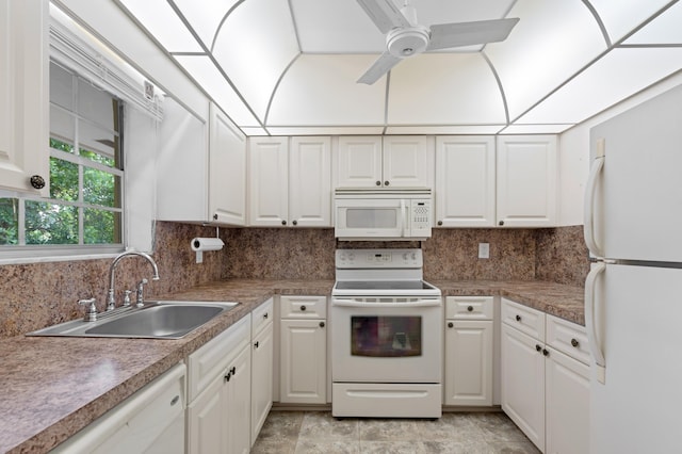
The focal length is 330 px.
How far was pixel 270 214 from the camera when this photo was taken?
2.73 metres

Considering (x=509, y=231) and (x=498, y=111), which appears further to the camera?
(x=509, y=231)

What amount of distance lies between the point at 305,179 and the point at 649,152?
2141mm

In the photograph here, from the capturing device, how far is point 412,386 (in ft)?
7.41

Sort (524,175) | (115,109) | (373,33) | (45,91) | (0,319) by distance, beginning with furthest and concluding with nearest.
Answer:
(524,175)
(373,33)
(115,109)
(0,319)
(45,91)

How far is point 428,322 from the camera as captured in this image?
2271 mm

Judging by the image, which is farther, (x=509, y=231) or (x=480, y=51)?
(x=509, y=231)

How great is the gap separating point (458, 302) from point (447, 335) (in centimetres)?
26

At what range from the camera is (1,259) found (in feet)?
3.68

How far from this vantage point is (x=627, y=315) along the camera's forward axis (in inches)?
40.7

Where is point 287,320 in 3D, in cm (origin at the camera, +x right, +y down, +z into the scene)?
(-40, 69, 240)

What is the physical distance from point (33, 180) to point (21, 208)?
0.69 meters

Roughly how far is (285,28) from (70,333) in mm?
1994

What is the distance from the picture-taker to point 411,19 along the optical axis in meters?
1.39

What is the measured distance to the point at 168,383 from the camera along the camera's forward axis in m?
0.98

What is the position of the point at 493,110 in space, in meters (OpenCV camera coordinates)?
(1.14, -0.87, 2.42)

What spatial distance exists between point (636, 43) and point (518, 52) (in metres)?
0.69

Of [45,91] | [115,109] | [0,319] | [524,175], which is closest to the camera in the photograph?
[45,91]

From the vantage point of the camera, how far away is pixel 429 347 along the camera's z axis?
227cm

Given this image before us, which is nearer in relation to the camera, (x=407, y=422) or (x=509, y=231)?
(x=407, y=422)

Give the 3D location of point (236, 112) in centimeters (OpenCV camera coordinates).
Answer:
(-75, -81, 232)

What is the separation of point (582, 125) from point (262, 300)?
8.43 ft

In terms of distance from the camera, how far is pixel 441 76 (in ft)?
7.97
